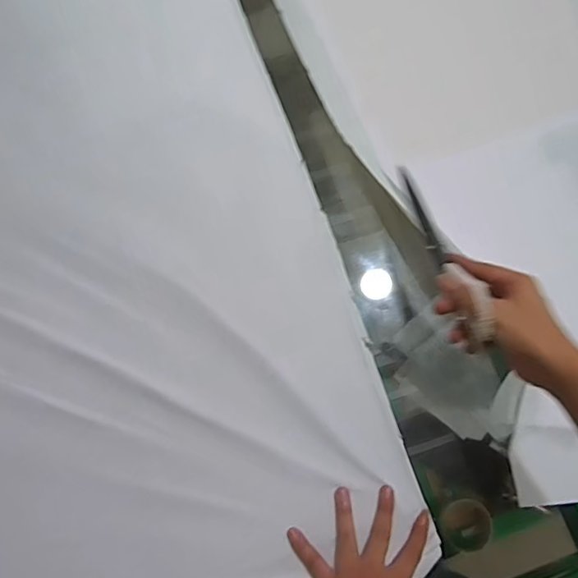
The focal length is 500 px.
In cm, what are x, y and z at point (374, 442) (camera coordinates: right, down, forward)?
(9.8, 17.5, 57.7)

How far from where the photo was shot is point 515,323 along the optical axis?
18.31 inches

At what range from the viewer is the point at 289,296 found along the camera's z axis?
63.0cm

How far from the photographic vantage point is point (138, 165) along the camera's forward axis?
2.272 feet

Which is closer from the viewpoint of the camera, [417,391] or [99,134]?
[99,134]

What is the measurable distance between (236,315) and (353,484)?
0.782 ft

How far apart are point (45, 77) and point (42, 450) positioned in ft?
1.672

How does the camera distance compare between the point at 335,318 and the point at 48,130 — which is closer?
the point at 335,318

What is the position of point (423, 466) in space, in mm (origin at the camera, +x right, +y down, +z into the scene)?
(237, 314, 891)

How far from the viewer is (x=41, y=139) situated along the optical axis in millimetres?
689

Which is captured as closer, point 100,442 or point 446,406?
point 100,442

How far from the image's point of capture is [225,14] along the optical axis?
76.3 cm

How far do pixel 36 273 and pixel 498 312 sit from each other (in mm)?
536

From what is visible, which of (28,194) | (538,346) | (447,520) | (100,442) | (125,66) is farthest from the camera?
(447,520)

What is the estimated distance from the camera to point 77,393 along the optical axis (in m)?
0.591

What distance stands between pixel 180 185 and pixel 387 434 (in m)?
0.417

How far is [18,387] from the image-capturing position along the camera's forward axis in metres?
0.583

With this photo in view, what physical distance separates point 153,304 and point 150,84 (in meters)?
0.337

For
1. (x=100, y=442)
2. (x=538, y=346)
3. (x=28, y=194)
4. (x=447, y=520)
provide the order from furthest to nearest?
(x=447, y=520)
(x=28, y=194)
(x=100, y=442)
(x=538, y=346)

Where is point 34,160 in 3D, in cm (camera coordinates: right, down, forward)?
(-34.1, -17.3, 67.8)

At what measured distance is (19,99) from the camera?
2.295 ft

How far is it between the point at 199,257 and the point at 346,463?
0.308 meters

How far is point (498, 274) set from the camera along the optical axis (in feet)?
1.660
